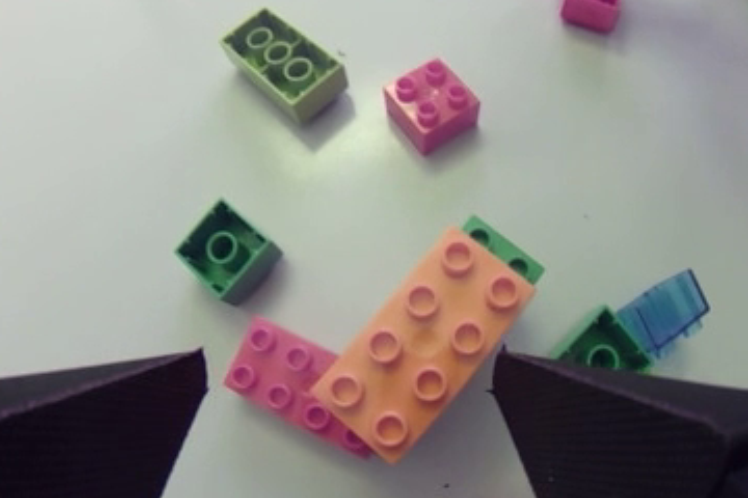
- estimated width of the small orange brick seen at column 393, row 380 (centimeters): 3.0
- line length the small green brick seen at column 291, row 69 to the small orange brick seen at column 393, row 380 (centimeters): 15.2
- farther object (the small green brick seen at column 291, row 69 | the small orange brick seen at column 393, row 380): small green brick
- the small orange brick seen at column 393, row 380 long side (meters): 0.061
